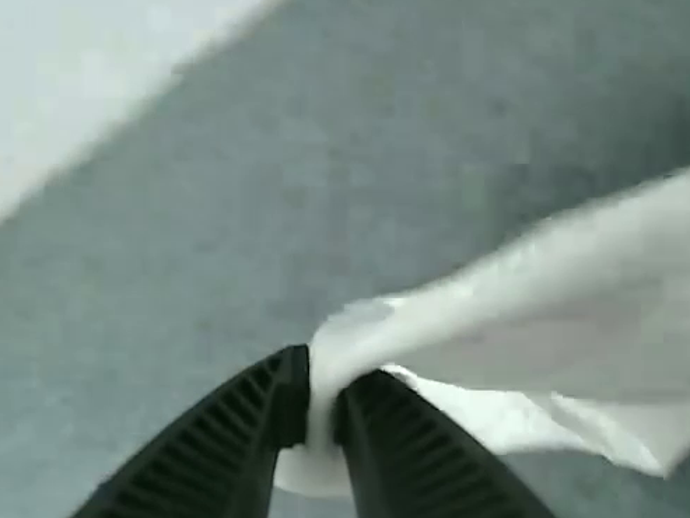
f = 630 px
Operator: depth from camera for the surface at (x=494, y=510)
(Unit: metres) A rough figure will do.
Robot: About 0.08 metres
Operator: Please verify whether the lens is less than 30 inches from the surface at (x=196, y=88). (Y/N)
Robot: Y
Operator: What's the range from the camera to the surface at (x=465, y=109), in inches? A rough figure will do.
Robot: About 14 inches
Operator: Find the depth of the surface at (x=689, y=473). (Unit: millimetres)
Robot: About 270 millimetres
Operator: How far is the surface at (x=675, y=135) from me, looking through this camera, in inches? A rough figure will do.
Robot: About 12 inches
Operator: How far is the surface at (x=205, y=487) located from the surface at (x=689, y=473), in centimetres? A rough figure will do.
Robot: About 25 centimetres
